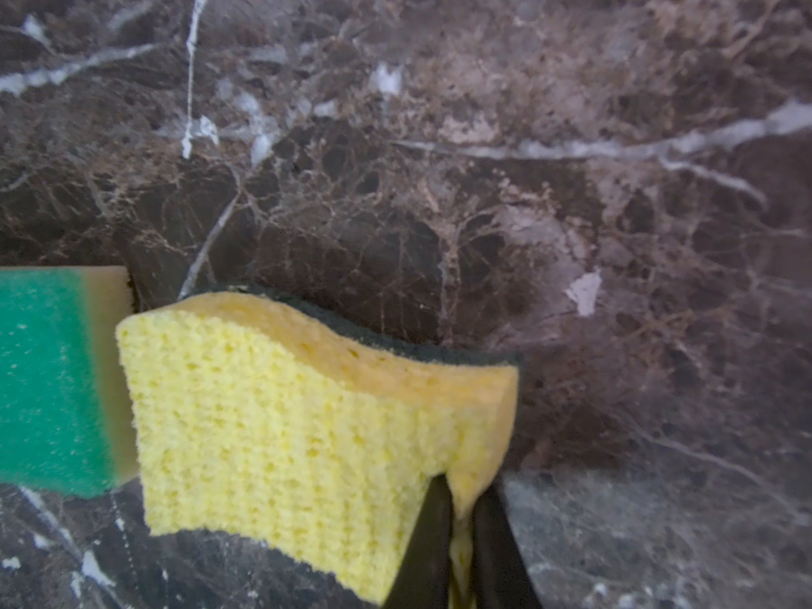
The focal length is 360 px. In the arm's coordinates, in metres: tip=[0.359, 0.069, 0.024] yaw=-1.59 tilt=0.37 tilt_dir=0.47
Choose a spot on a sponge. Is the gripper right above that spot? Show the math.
Sponge: pixel (41, 411)
Spot straight below the gripper: (471, 458)
Offset right in the image ≈ -0.136 m
Offset up in the image ≈ 0.010 m
Image right, in the arm's axes = (cos(yaw), sin(yaw)) = (cos(-1.59), sin(-1.59)) = (-0.019, -1.000)
Image up, in the arm's axes = (-sin(yaw), cos(yaw)) = (1.000, -0.019)
Move = offset right × image right + offset up × image up = -0.136 × (-0.019, -1.000) + 0.010 × (1.000, -0.019) = (0.013, 0.136) m
New position = tip + move = (0.359, 0.069) + (0.013, 0.136) = (0.372, 0.205) m
Distance to move = √(0.013² + 0.136²) = 0.137 m
Lined up (within 0.02 m)? 0.137 ≥ 0.02, so no
